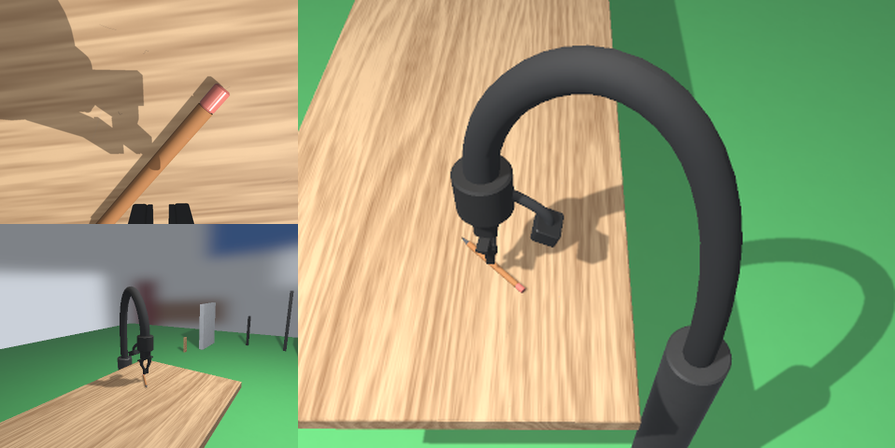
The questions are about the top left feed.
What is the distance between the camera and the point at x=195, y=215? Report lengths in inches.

5.4

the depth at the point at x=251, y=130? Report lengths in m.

0.113

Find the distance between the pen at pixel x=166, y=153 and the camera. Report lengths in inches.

4.4

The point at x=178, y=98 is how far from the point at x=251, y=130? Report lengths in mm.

46

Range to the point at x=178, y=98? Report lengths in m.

0.110

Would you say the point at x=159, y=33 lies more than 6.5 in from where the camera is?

No

